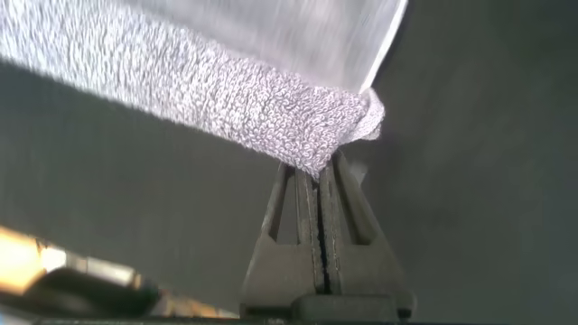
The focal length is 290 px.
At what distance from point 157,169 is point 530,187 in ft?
1.00

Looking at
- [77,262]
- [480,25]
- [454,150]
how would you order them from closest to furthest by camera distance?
1. [480,25]
2. [454,150]
3. [77,262]

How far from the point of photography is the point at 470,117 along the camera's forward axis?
218 mm

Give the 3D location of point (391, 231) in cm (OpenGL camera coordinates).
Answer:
(8.9, -5.6, -24.9)

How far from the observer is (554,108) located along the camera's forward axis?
21.1cm

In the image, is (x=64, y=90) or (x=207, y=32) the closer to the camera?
(x=207, y=32)

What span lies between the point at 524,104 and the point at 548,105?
0.66 inches

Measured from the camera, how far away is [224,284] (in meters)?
0.28

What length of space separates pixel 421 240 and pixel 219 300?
0.641ft

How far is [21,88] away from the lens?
243mm

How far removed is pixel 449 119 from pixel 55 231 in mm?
365

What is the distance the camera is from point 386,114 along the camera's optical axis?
222 mm

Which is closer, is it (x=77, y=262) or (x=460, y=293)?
(x=460, y=293)

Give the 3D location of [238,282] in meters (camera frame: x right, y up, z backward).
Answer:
(-0.045, -0.110, -0.276)

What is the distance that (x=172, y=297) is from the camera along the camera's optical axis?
0.29 m

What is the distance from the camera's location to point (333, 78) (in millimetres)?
209

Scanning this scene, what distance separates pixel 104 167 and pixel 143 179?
36mm

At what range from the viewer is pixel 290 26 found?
0.20 m

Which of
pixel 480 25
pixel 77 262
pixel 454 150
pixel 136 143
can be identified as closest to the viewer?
pixel 480 25

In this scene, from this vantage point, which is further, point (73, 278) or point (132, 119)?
point (73, 278)

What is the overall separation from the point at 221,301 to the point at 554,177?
30.3cm

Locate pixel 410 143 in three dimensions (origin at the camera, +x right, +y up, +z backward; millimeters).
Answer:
(96, 18, -227)

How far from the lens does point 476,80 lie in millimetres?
210
